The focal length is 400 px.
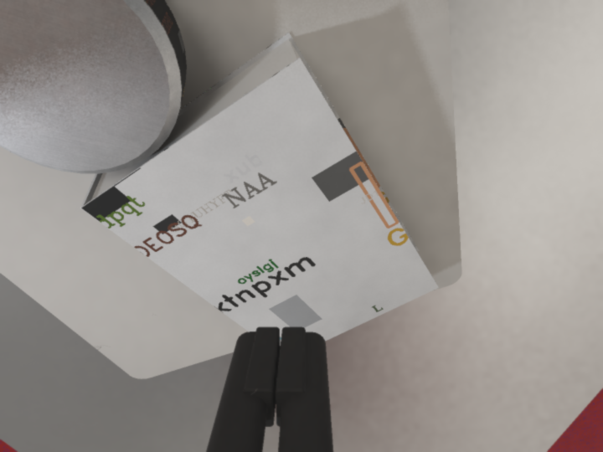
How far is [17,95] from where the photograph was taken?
0.146 meters

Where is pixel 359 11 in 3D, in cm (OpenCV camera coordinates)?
(2.6, -9.5, 17.6)

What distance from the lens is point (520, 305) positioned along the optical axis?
34.9 cm

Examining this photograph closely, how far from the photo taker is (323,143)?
176 mm

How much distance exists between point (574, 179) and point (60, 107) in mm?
292

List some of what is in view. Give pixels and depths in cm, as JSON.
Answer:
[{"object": "can", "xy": [89, 81], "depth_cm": 14.6}, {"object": "book", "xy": [267, 206], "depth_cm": 19.4}]

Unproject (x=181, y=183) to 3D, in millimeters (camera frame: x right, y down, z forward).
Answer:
(-54, -19, 179)

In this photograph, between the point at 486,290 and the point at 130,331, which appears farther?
the point at 486,290

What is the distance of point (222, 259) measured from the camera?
21.2 centimetres

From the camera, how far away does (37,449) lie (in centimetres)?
39.0

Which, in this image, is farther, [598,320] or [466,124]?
[598,320]

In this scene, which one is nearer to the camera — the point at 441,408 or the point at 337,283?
the point at 337,283

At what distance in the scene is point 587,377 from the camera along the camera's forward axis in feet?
1.533

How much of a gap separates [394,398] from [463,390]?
81mm

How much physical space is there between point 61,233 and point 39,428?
0.812 feet

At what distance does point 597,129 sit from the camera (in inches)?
9.34

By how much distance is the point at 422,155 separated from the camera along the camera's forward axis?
0.231 metres

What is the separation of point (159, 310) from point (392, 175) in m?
0.186
